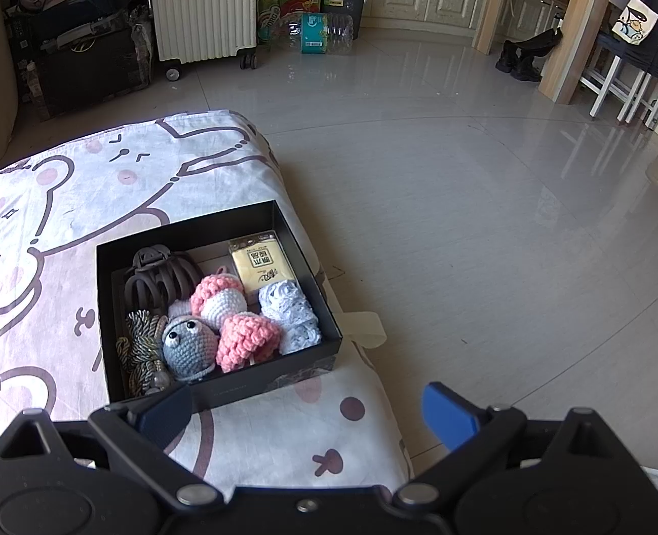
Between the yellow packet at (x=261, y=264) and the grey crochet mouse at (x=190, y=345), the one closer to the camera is the grey crochet mouse.
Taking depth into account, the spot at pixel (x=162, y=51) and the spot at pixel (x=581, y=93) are 1.97 m apart.
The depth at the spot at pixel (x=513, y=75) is 1.53 m.
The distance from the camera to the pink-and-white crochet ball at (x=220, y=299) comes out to 0.33 m.
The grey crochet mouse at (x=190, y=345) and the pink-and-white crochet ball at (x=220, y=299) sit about 0.05 m from each other.
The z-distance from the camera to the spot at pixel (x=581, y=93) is 1.52 m.
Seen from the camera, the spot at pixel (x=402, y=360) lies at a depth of 0.56 m.
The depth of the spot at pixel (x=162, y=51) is 1.05 m.
